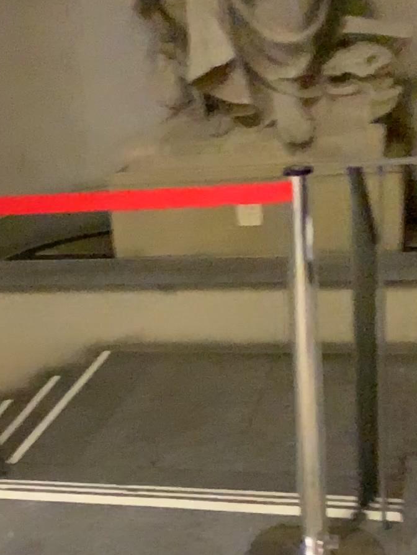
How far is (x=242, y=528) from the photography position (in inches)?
108

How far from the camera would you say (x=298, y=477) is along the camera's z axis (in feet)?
8.18

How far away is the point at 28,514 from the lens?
9.30ft

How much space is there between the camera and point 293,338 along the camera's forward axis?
241 cm

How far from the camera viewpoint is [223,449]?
4287mm

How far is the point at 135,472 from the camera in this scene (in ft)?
13.4
